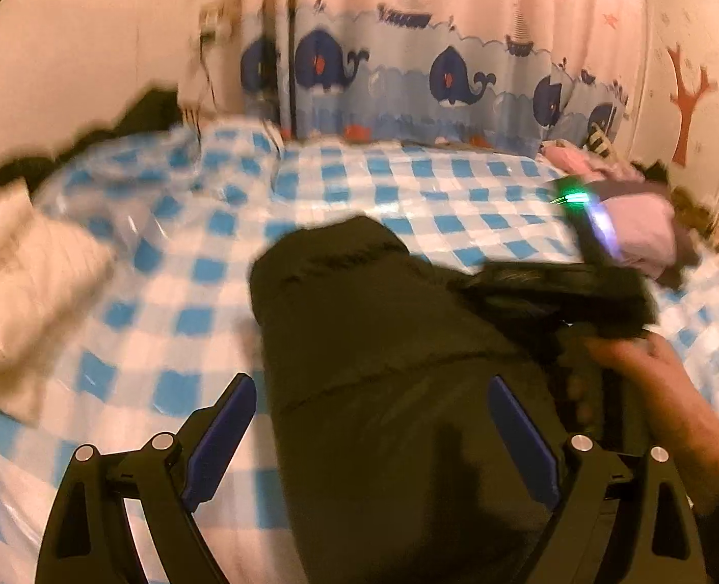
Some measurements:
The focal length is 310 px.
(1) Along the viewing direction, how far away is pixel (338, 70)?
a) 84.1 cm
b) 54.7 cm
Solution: a
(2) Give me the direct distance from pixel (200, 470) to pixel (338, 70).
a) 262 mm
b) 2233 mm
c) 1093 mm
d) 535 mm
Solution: c
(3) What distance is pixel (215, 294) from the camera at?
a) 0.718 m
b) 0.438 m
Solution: b
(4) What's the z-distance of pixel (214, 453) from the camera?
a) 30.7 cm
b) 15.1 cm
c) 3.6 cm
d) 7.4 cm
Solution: d
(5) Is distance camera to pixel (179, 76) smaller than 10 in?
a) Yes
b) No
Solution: b
